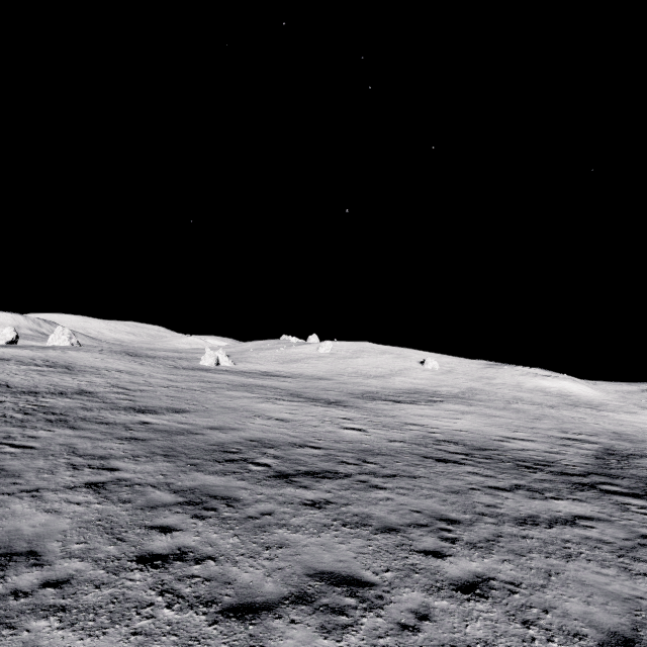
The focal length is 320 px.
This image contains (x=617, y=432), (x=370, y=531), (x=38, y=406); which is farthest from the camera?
(x=617, y=432)

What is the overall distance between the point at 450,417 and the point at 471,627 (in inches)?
985

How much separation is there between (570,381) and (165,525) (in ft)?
250

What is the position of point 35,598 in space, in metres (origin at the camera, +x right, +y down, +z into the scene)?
(-4.20, 4.02, 4.72)

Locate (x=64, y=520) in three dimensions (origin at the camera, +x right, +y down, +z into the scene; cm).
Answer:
(-546, 414, 681)

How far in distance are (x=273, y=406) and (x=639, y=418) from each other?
1982 inches

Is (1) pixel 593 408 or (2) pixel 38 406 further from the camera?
(1) pixel 593 408

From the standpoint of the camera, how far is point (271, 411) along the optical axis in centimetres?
2238

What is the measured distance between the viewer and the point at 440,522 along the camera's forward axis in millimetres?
8539

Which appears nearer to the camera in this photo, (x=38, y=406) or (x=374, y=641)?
(x=374, y=641)

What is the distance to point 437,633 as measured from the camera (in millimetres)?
4867

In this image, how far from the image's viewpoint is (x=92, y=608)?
467 cm

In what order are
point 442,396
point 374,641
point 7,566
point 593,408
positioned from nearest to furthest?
1. point 374,641
2. point 7,566
3. point 442,396
4. point 593,408

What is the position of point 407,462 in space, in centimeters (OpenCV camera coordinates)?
(360, 592, 1379)

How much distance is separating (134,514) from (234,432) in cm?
858

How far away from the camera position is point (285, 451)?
44.4 ft

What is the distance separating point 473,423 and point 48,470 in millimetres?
26858

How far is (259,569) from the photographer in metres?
5.89

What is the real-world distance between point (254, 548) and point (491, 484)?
31.3 ft

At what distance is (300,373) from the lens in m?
56.3

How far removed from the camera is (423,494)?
10.3 m

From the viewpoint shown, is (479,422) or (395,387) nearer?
(479,422)

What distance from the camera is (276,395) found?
30.3m
